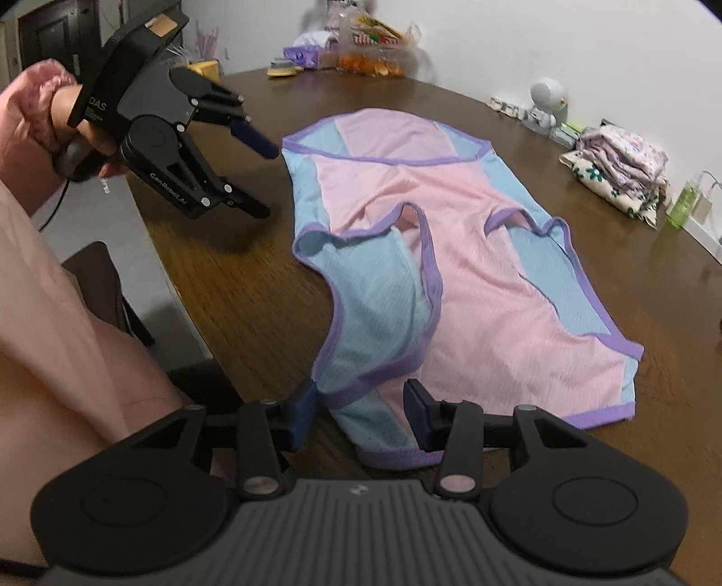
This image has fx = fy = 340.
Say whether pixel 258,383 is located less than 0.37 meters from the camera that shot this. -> Yes
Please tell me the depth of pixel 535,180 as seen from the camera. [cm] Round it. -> Pixel 535,180 sits 40 centimeters from the camera.
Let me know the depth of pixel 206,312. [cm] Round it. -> The camera is separated from pixel 206,312 by 22 centimeters.
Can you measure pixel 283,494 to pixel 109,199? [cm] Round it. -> Taking depth into account, pixel 283,494 and pixel 109,199 are 243 centimeters apart.
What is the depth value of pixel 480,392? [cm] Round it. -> Pixel 480,392 is at a depth of 19 centimeters.
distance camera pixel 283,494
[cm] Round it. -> Seen from the camera, pixel 283,494 lies at a depth of 5 centimeters.
